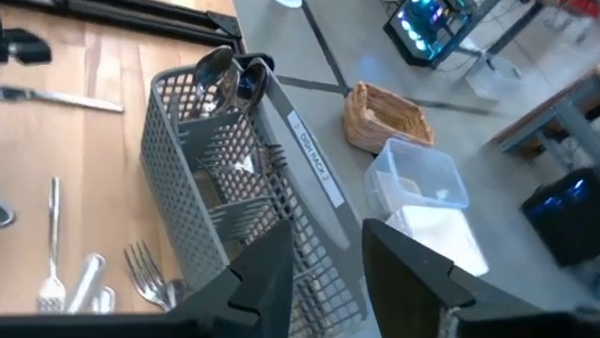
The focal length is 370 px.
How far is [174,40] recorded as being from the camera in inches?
25.51

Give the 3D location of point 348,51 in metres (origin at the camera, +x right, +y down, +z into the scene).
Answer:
(0.353, -0.848, 2.700)

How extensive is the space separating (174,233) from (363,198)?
1.521 m

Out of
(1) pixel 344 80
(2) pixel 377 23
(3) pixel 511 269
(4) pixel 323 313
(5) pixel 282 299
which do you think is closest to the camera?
(5) pixel 282 299

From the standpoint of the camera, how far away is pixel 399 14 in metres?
3.115

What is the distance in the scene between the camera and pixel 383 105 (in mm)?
2164

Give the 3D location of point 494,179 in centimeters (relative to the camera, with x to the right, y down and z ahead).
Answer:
(133.5, 7.1, 255.0)

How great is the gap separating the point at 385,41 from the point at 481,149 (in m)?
1.155

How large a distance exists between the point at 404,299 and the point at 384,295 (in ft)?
0.039

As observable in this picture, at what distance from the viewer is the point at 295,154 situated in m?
0.339

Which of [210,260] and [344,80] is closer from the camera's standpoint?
[210,260]

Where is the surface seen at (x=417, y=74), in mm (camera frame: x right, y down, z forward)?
(931, -750, 2968)

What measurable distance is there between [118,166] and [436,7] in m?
2.984

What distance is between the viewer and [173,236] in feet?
1.358

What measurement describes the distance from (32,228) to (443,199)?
1.827m

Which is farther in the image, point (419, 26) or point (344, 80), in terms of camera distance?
point (419, 26)

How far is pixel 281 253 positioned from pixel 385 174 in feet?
5.794

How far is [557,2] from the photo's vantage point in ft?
9.700

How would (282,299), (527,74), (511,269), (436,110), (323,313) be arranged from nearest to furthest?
(282,299) → (323,313) → (511,269) → (436,110) → (527,74)

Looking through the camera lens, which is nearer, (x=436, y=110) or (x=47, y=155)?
(x=47, y=155)

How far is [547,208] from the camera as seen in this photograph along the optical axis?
7.816 feet

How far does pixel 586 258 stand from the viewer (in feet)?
7.350

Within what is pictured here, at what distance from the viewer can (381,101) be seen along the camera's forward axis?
2153mm
